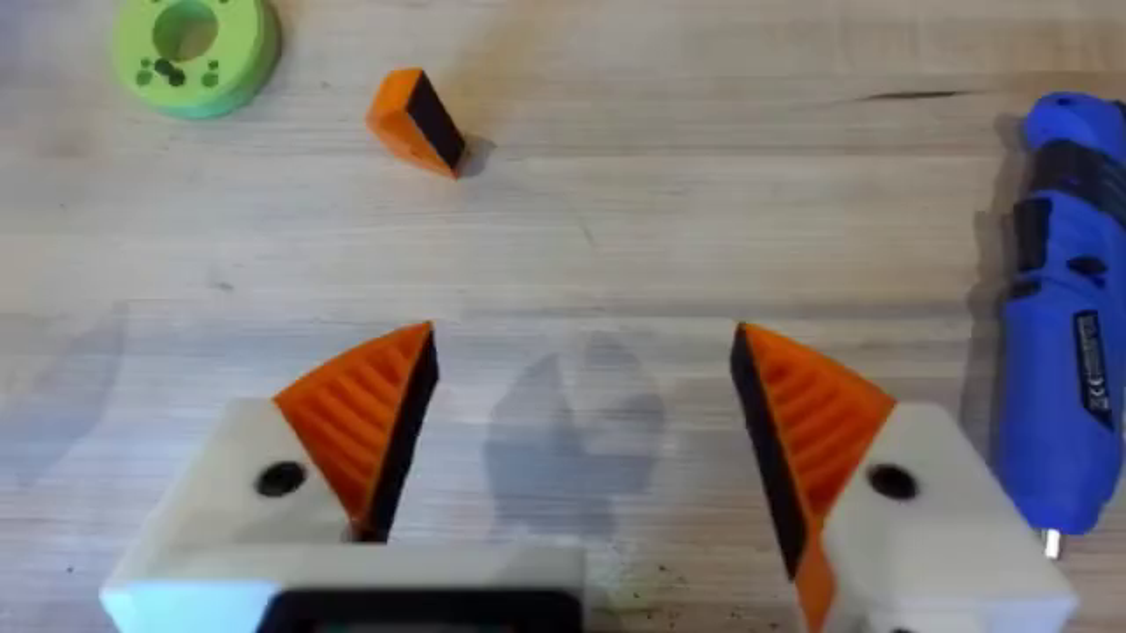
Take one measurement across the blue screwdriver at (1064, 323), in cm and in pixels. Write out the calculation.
Actual size ≈ 20.3 cm
Endpoints: (1050, 529), (1080, 94)
Size in pixels = √((1080 − 1050)² + (529 − 94)²) = 436 px
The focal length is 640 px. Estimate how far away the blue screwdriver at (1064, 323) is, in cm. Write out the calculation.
Depth = focal length × actual size / size in pixels = 640 × 20.3 / 436 = 29.8 cm
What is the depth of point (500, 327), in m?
0.341
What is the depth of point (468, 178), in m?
0.355
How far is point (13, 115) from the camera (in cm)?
38.0
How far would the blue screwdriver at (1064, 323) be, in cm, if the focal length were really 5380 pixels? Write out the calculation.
Depth = focal length × actual size / size in pixels = 5380 × 20.3 / 436 = 250.5 cm
